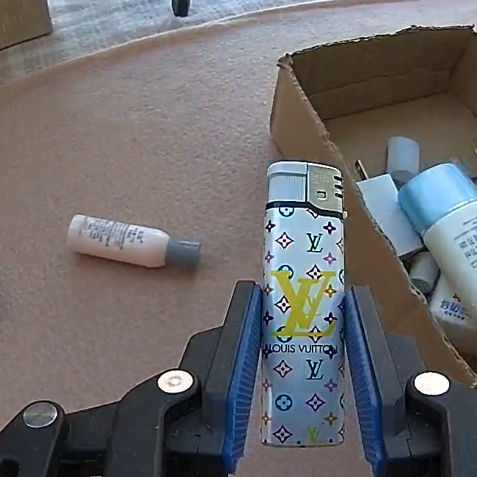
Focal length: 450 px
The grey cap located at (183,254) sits 22.3 cm from the camera.
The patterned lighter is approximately 2.1 cm in width.
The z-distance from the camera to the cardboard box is 34.7 cm.
